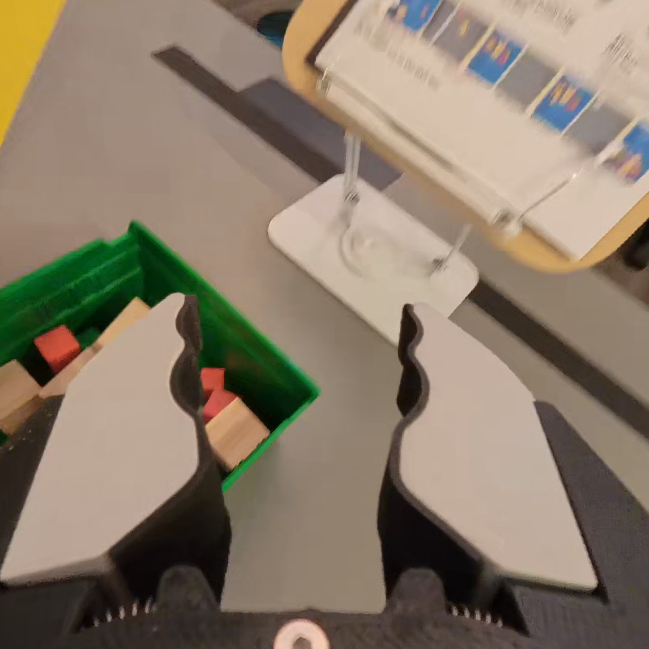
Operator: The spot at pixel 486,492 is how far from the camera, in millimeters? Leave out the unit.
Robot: 73
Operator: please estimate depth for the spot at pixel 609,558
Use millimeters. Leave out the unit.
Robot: 64
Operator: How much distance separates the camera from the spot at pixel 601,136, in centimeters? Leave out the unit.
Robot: 35.8
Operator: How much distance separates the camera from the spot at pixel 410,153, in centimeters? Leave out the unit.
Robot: 37.9
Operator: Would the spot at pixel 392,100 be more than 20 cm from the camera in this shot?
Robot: Yes.
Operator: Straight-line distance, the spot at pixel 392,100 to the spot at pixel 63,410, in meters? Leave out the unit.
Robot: 0.391
